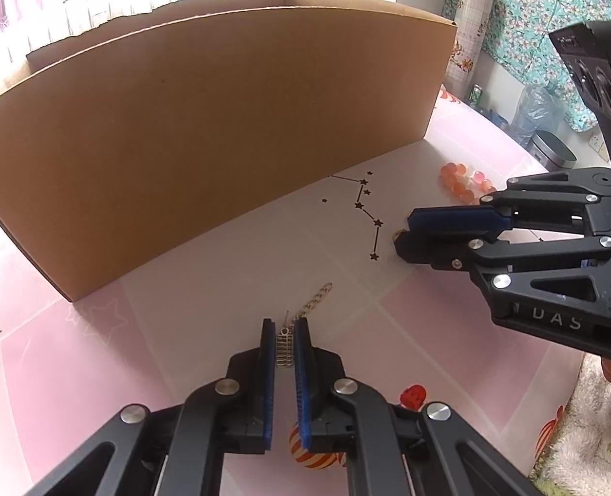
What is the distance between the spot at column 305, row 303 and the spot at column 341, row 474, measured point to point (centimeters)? Approx. 7.6cm
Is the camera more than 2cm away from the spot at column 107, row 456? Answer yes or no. Yes
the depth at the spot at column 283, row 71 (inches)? Approx. 4.2in
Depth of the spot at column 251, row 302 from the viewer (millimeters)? Approx. 130mm
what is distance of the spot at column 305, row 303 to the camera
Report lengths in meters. Approx. 0.132m
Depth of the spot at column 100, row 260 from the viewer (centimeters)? Approx. 11.4cm
